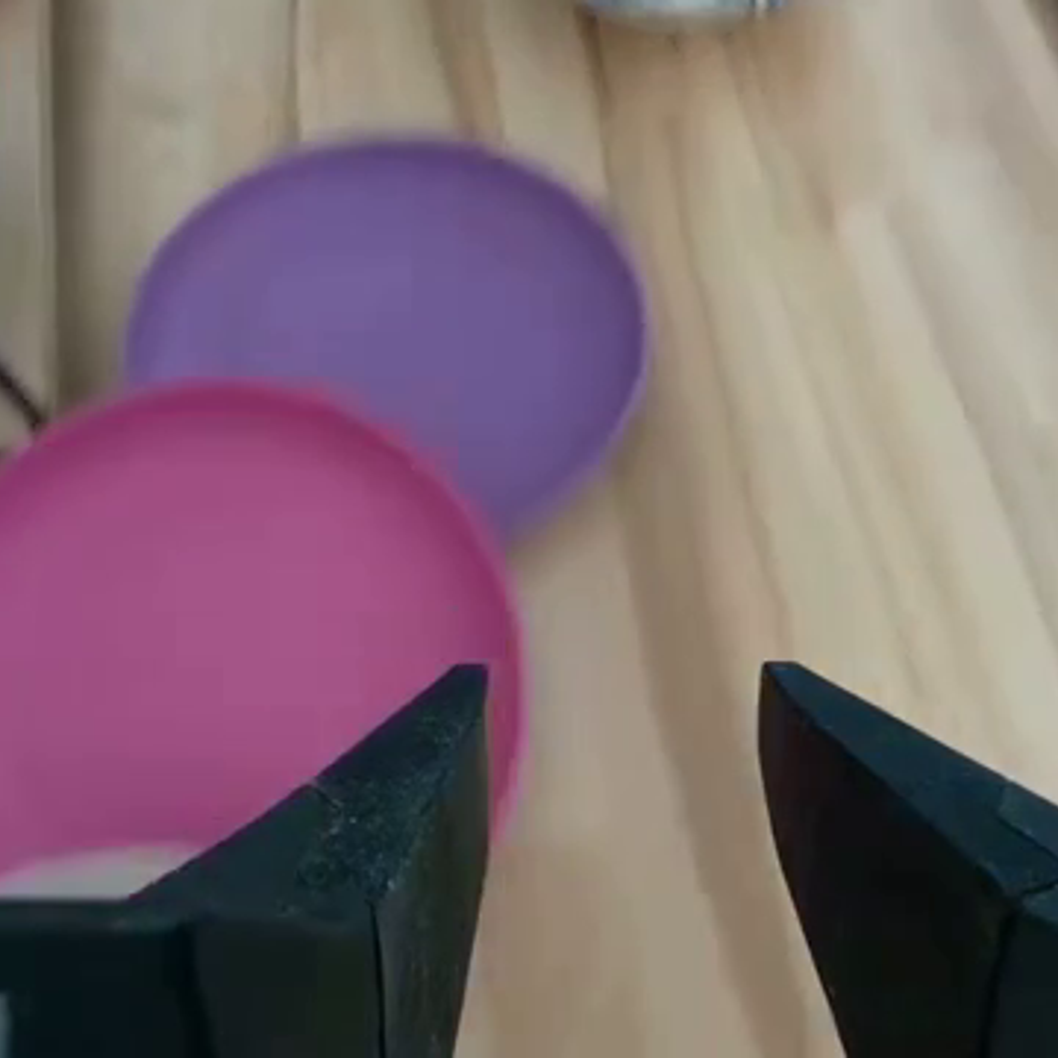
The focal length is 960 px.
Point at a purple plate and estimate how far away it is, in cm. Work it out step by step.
Pixel: (392, 274)
Opposite edges: (190, 219), (637, 399)
Apparent size = sqrt((637 - 190)^2 + (399 - 219)^2) = 482 px
Real size ≈ 19.4 cm
Distance from the camera = focal length * real size / apparent size = 960 * 19.4 / 482 = 38.6 cm
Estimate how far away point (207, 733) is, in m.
0.301
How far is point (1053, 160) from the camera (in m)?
0.433
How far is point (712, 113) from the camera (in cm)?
44.3
